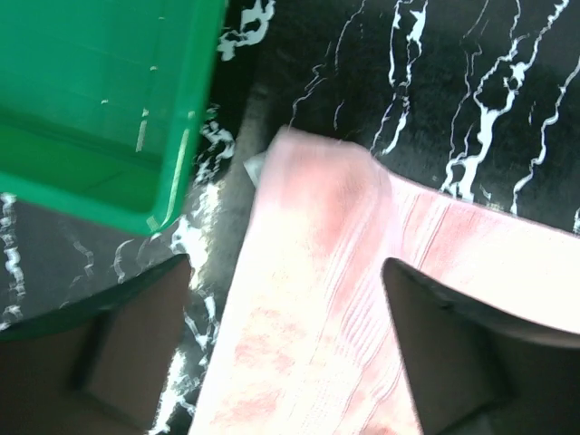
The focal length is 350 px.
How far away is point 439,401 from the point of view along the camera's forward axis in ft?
0.313

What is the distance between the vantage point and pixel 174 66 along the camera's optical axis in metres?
0.207

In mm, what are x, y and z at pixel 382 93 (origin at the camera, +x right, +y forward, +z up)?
(54, 209, 76)

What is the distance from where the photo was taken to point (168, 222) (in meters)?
0.174

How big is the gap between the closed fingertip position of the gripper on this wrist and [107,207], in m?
0.094

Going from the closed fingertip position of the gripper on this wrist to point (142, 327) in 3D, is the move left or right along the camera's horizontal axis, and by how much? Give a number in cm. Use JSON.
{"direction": "left", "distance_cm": 4.1}

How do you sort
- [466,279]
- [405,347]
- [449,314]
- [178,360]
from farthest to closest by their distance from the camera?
[178,360] > [466,279] > [405,347] > [449,314]

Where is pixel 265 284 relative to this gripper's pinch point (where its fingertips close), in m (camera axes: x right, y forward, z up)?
(-0.017, 0.102, -0.026)

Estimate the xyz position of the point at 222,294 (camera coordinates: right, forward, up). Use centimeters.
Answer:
(-5.0, 25.5, -5.4)

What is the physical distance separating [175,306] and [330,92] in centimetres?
15.0

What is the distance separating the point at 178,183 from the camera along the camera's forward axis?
16.6cm

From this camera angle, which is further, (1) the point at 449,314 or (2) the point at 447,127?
(2) the point at 447,127

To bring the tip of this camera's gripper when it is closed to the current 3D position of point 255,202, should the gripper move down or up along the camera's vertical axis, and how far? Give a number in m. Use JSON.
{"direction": "up", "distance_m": 0.031}

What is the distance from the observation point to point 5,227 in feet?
0.804

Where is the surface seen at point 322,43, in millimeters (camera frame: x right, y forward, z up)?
(18, 202, 102)

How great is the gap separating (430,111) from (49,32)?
0.752ft

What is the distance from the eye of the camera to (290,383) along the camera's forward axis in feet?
0.911

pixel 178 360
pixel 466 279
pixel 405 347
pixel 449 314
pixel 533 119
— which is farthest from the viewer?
pixel 178 360

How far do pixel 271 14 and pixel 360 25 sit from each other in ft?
0.166

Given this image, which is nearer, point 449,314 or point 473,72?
point 449,314

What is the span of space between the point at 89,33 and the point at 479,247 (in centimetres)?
27.7

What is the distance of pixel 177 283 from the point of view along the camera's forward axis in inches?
5.13

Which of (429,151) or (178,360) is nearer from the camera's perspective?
(429,151)

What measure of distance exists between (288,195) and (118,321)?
0.503ft

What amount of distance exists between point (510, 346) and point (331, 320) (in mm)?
200

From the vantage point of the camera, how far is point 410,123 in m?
0.214

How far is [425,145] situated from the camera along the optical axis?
8.56 inches
